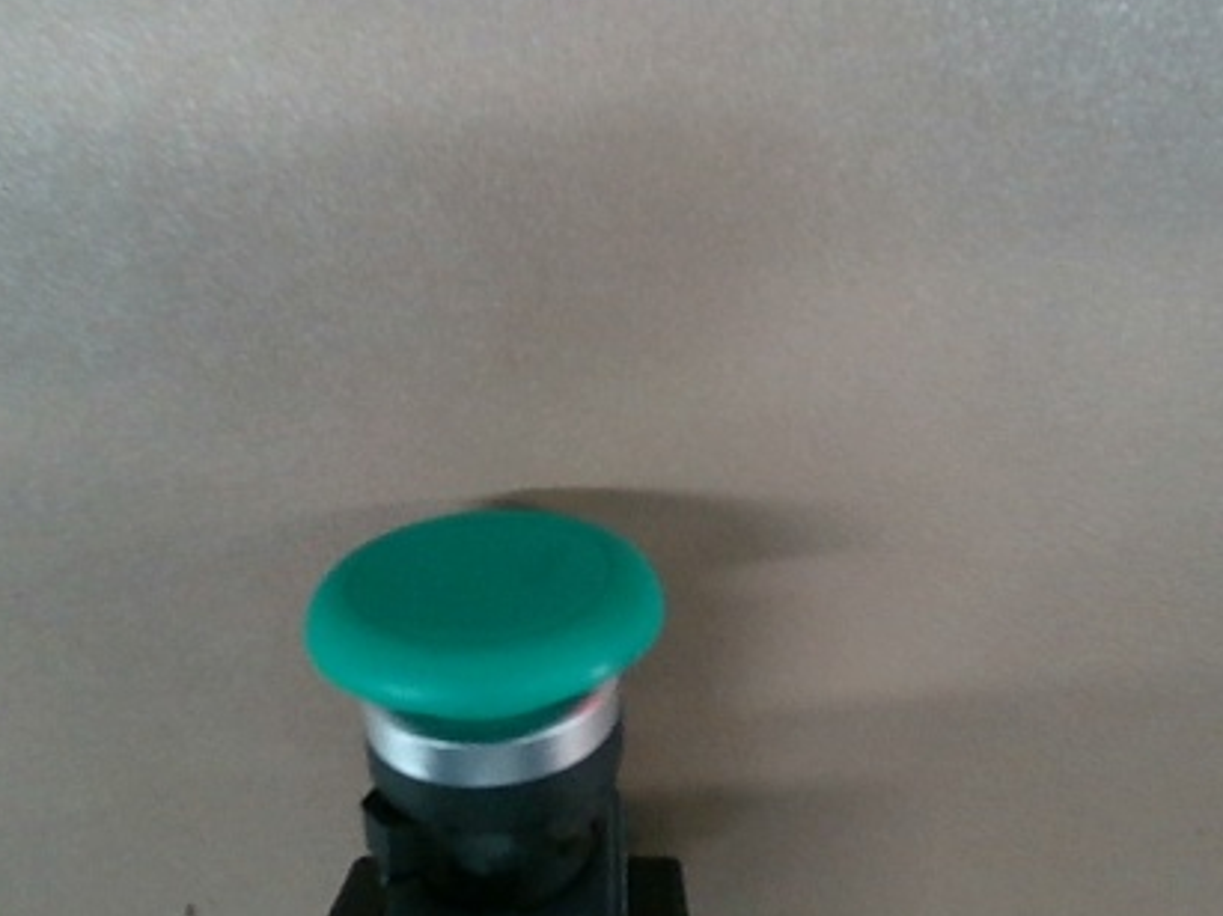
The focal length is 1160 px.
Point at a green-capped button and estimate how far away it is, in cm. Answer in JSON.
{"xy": [471, 623], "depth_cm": 12.6}
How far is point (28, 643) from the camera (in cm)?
16.1
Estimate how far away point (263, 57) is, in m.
0.13
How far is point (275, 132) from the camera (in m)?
0.14
